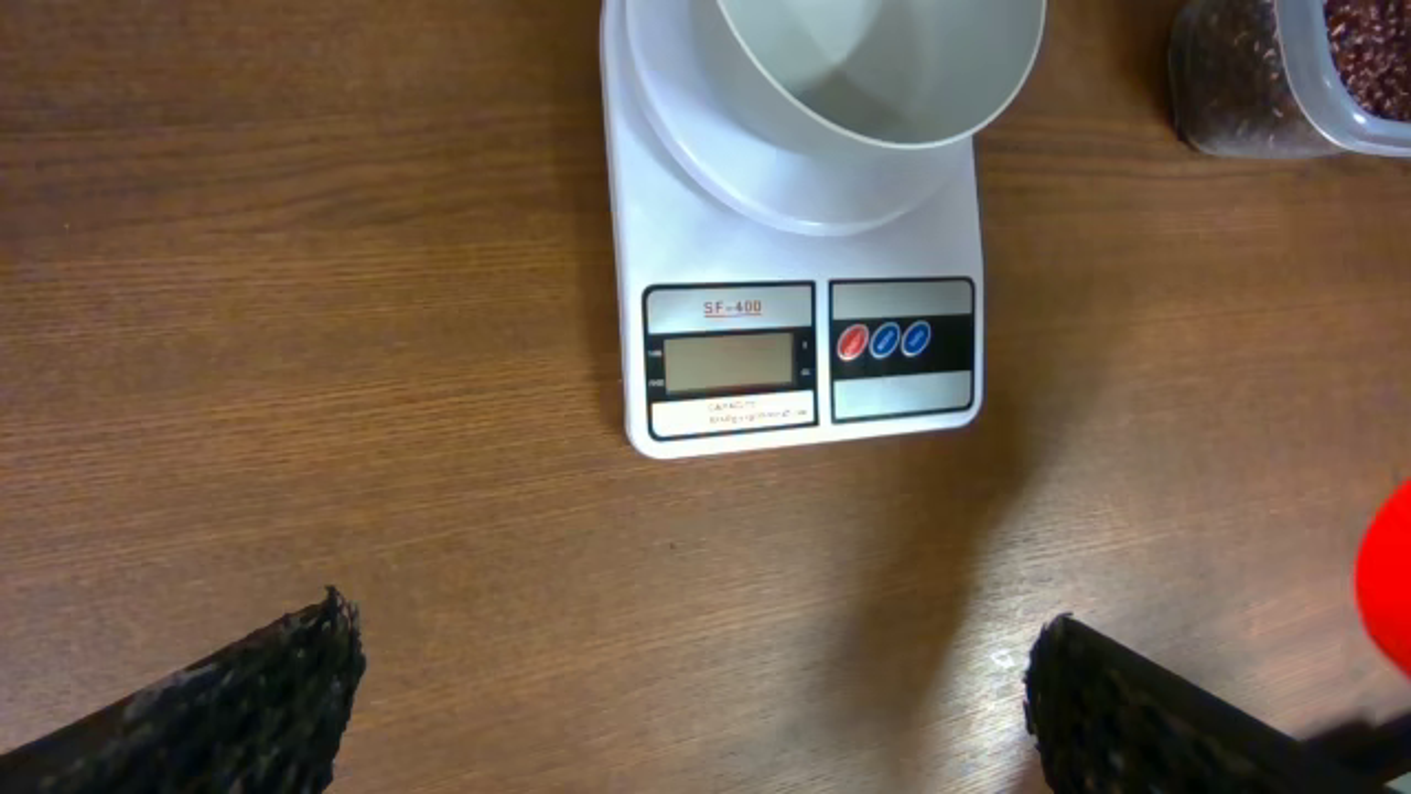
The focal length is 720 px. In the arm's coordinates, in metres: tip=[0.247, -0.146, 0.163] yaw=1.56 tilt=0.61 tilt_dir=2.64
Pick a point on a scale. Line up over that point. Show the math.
Scale: at (801, 261)
Spot straight below the gripper: (554, 522)
Gap right in the image ≈ 0.087 m
Gap up in the image ≈ 0.098 m
Image right, in the arm's axes = (cos(yaw), sin(yaw)) = (cos(1.56), sin(1.56)) = (0.011, 1.000)
Image up, in the arm's axes = (-sin(yaw), cos(yaw)) = (-1.000, 0.011)
Move = gap right × image right + gap up × image up = 0.087 × (0.011, 1.000) + 0.098 × (-1.000, 0.011) = (-0.097, 0.088) m
New position = tip + move = (0.247, -0.146) + (-0.097, 0.088) = (0.150, -0.058) m
Distance to move = √((-0.097)² + 0.088²) = 0.131 m
Lined up already (within 0.02 m)? 0.131 ≥ 0.02, so no
